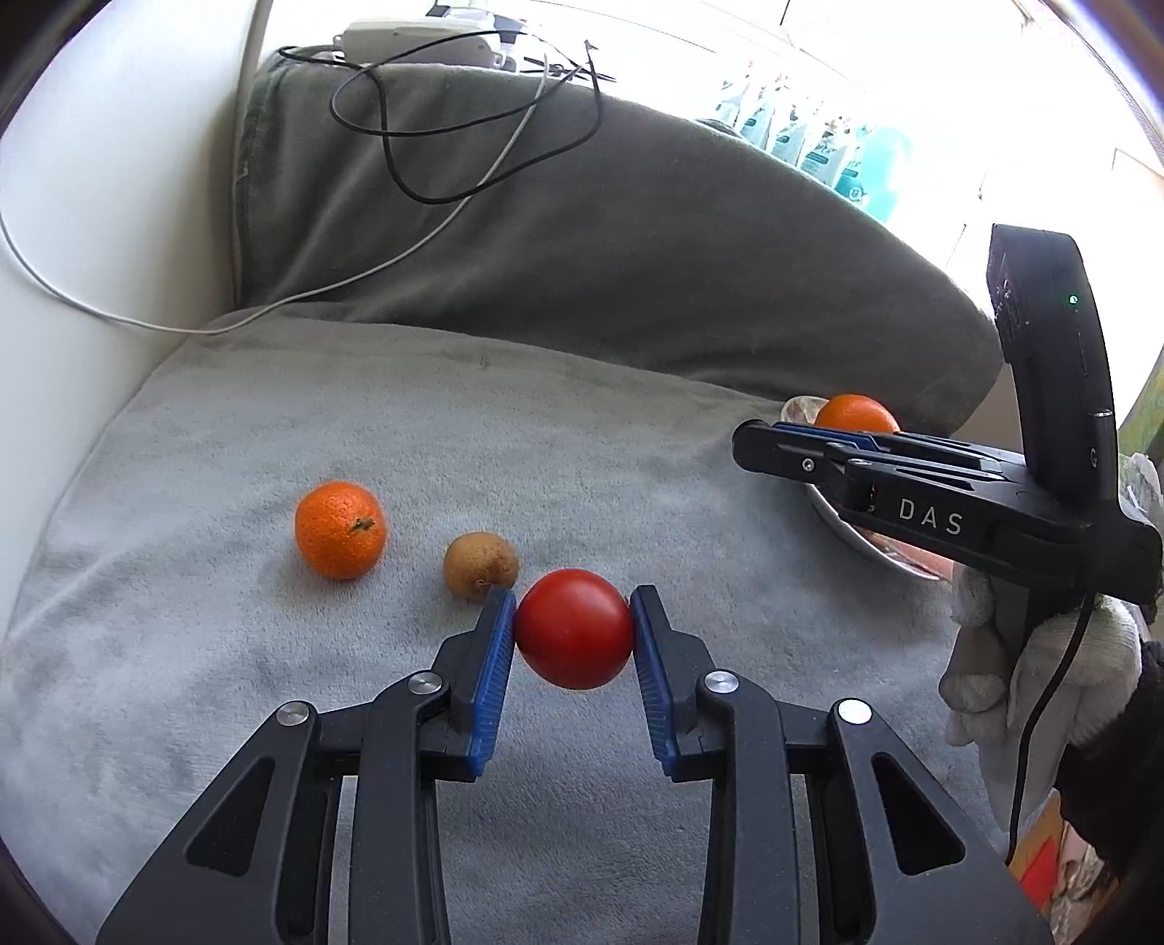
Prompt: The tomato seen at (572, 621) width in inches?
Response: 1.2

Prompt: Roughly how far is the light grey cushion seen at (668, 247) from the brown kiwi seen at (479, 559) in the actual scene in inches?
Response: 10.4

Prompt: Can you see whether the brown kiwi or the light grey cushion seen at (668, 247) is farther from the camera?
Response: light grey cushion

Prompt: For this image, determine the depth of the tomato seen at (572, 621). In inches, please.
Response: 4.1

